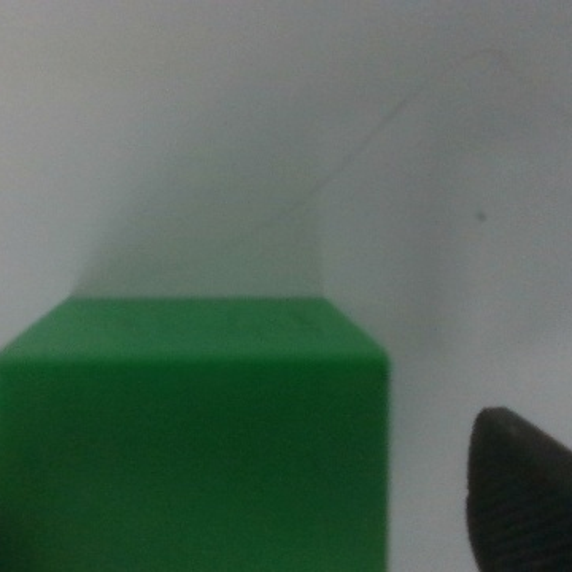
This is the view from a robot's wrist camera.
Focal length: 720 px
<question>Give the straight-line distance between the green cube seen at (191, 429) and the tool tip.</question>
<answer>Something like 2.6 centimetres.</answer>
